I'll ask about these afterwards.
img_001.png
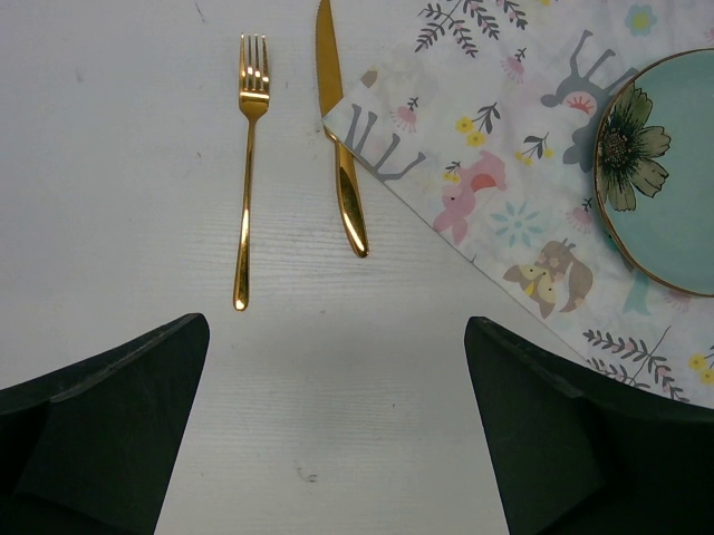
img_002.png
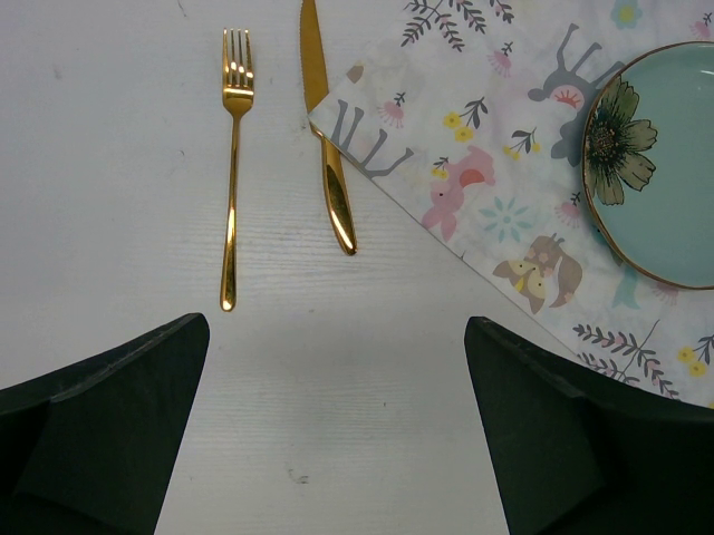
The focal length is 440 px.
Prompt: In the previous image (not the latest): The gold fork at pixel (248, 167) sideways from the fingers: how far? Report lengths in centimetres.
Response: left by 7.8cm

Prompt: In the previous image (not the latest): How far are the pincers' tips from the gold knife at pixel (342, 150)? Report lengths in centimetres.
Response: 22.7cm

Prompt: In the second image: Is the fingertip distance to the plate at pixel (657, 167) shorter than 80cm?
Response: yes

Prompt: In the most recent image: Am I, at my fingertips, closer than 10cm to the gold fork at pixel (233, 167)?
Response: no

